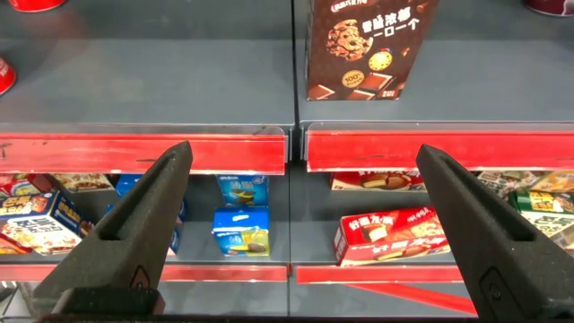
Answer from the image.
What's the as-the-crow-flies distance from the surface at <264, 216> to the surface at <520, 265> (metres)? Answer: About 0.457 metres.
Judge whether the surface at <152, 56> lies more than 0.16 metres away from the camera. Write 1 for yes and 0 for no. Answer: 1
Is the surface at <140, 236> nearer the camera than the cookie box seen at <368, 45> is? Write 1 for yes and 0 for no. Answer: 1
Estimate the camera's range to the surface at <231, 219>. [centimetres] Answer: About 50.8 centimetres.
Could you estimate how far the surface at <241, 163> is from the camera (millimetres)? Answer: About 276 millimetres.
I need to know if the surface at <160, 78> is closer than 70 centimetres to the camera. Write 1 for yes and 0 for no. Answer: 1
